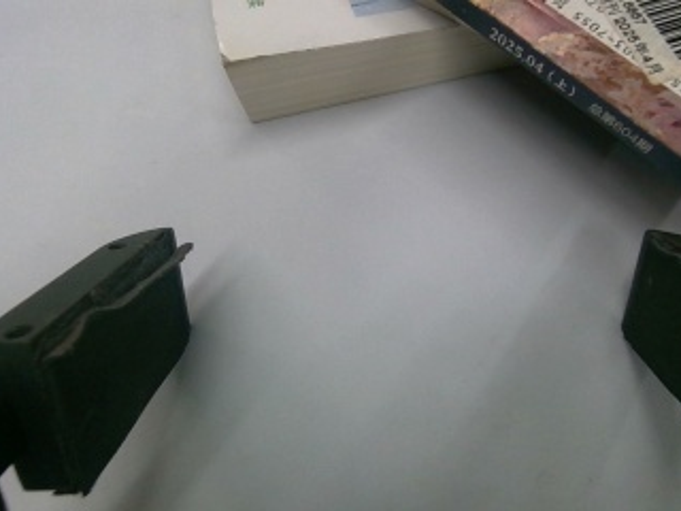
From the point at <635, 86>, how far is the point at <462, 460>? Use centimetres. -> around 7.8 centimetres
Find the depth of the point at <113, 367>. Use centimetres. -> around 6.9 centimetres
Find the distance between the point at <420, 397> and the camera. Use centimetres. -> around 8.9 centimetres
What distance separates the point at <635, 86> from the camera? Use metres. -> around 0.083 metres
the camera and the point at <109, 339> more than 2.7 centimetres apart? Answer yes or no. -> yes
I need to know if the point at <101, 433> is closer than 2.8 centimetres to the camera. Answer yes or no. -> no
